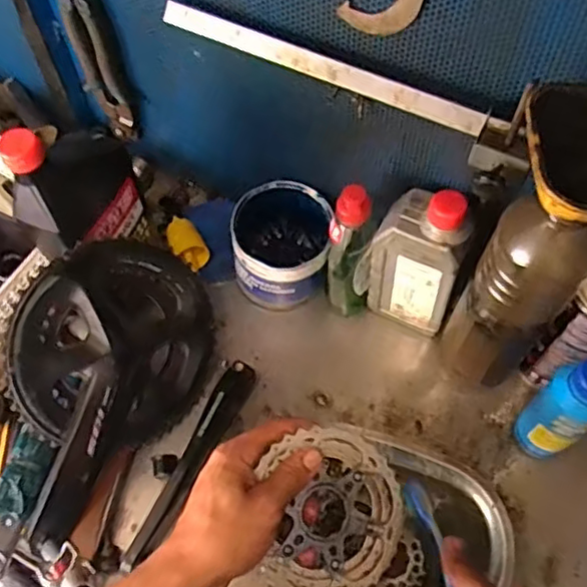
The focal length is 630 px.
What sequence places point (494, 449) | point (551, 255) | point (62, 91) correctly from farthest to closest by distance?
1. point (62, 91)
2. point (494, 449)
3. point (551, 255)

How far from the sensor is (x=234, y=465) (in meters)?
0.44

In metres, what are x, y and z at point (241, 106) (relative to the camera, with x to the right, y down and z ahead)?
(-0.050, -0.182, 0.611)

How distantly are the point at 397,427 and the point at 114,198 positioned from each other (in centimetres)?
34.0

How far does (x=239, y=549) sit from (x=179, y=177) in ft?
1.55

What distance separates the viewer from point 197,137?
0.68 meters

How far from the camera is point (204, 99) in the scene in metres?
0.63

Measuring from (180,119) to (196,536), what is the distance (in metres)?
0.44

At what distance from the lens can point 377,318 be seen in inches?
25.93

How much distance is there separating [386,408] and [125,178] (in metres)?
0.33

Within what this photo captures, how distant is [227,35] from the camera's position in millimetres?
500

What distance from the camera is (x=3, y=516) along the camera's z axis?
52.6cm

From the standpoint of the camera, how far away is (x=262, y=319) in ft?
2.22

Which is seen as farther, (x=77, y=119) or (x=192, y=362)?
(x=77, y=119)

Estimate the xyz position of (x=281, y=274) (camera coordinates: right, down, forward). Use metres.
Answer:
(-0.011, -0.018, 0.607)

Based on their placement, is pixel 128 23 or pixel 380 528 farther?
pixel 128 23

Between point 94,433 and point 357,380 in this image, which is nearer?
point 94,433

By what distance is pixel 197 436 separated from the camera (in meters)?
0.56

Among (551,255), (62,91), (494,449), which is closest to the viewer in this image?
(551,255)

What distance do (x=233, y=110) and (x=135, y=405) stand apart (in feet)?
0.99

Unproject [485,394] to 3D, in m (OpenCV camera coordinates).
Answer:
(0.190, 0.100, 0.620)

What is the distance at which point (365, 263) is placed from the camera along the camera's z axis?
23.91 inches
